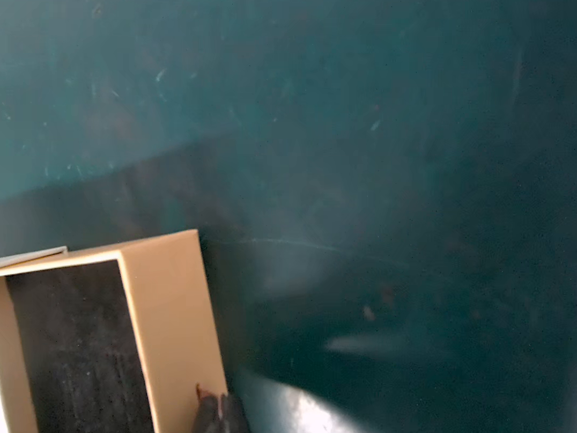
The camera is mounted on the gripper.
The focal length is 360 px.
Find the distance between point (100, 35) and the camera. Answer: 11.8 centimeters
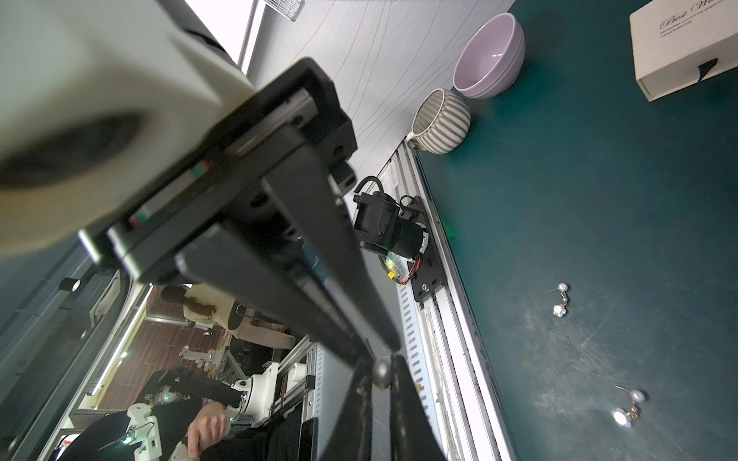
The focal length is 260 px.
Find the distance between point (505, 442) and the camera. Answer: 25.9 centimeters
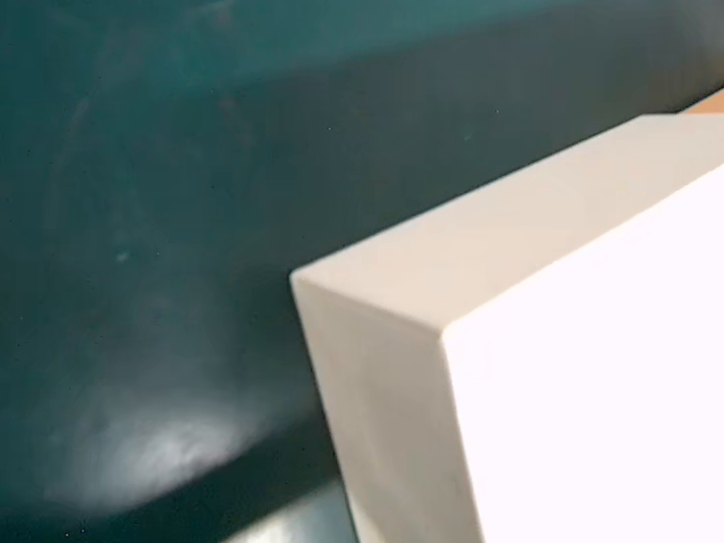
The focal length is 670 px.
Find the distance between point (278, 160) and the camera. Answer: 9.7 centimeters
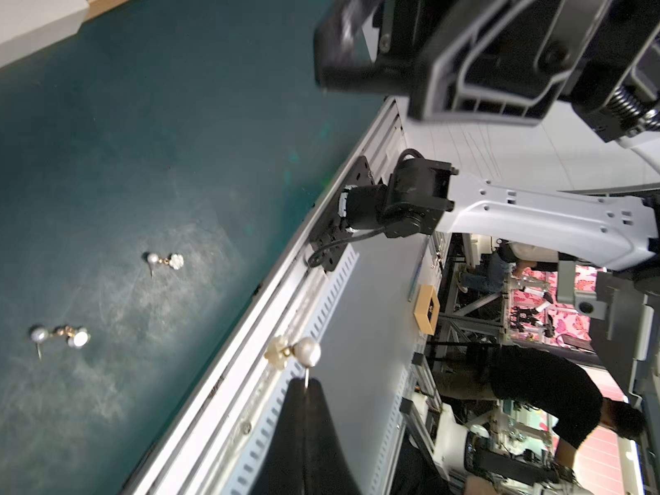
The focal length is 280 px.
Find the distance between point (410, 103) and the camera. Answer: 7.6 centimeters
